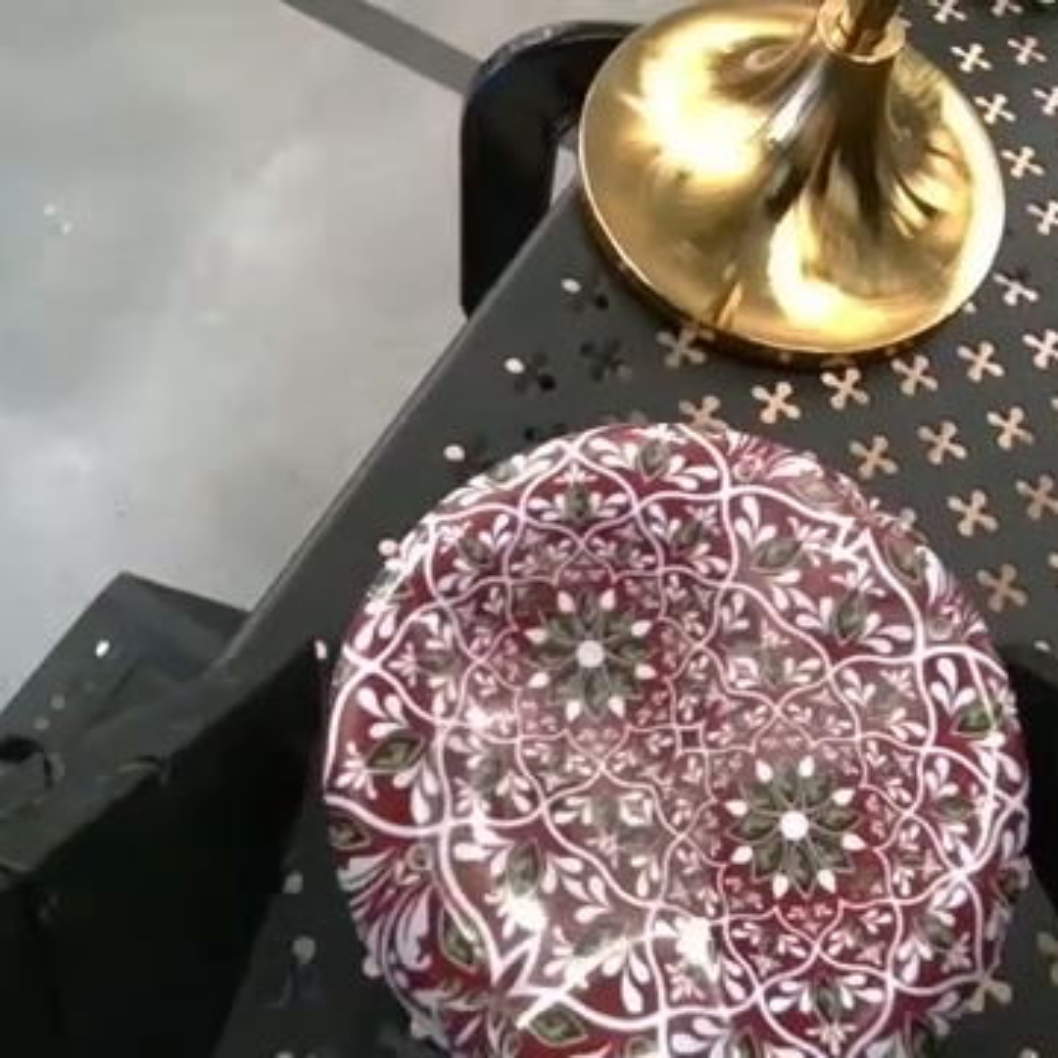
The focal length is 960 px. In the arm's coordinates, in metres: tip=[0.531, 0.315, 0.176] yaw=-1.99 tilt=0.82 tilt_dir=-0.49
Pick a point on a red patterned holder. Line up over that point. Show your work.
Red patterned holder: pixel (680, 739)
Going straight down, the gripper lands at: (655, 705)
Gap right in the picture ~ 0.000 m
Gap up in the picture ~ -0.008 m
Picture right, in the arm's axes = (cos(yaw), sin(yaw)) = (cos(-1.99), sin(-1.99)) = (-0.407, -0.913)
Picture up, in the arm's axes = (-sin(yaw), cos(yaw)) = (0.913, -0.407)
Move = gap right * picture right + gap up * picture up = 0.000 * (-0.407, -0.913) + (-0.008) * (0.913, -0.407) = (-0.007, 0.003) m
Target = tip + move = (0.531, 0.315) + (-0.007, 0.003) = (0.524, 0.318) m
Length of the move = sqrt((-0.007)**2 + 0.003**2) = 0.008 m
Lined up before the move (within 0.02 m)? 0.008 < 0.02, so yes
